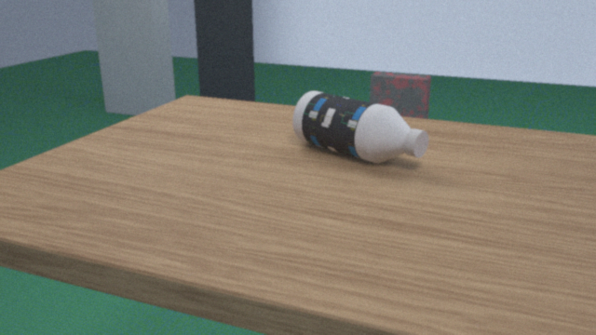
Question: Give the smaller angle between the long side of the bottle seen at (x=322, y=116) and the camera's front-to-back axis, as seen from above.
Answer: 47°

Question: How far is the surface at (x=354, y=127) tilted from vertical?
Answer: 22°

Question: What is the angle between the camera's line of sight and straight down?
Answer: 69°

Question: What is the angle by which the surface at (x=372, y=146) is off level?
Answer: 81°

